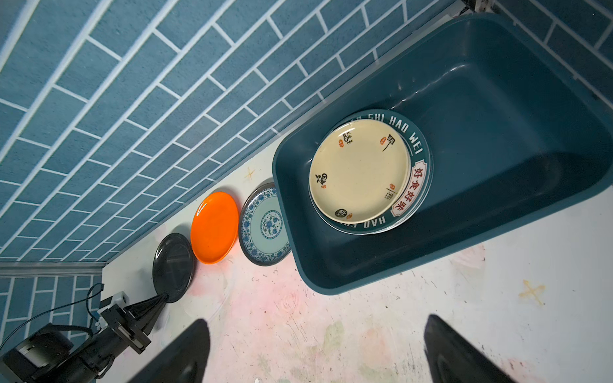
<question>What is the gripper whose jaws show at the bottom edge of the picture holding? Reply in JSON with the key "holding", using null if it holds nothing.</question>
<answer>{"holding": null}</answer>
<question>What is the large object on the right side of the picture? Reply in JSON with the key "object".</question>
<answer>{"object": "dark teal-blue plastic bin"}</answer>
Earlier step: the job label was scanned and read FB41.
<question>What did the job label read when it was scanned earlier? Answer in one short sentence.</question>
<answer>The job label read FB41.</answer>
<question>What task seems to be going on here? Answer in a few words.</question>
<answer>Collecting plates into a bin</answer>
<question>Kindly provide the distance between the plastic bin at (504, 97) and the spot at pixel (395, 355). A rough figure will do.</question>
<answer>The distance of the plastic bin at (504, 97) from the spot at pixel (395, 355) is about 0.36 metres.</answer>
